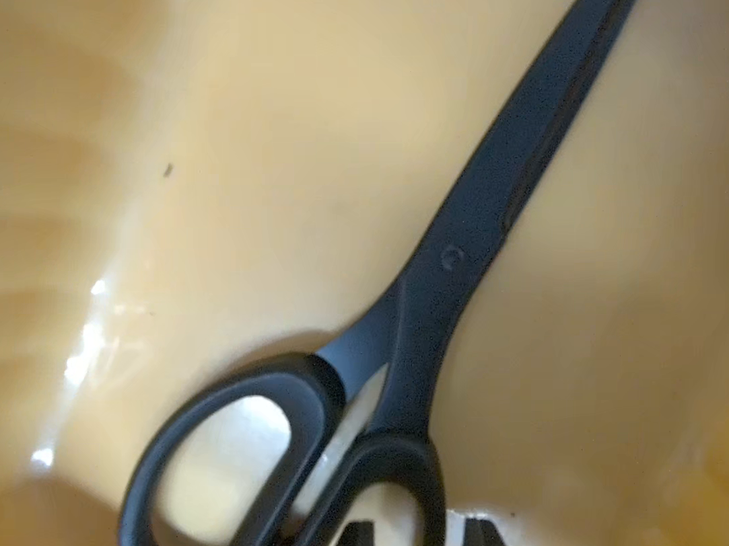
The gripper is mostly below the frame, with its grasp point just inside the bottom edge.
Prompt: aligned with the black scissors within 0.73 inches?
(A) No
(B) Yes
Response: A

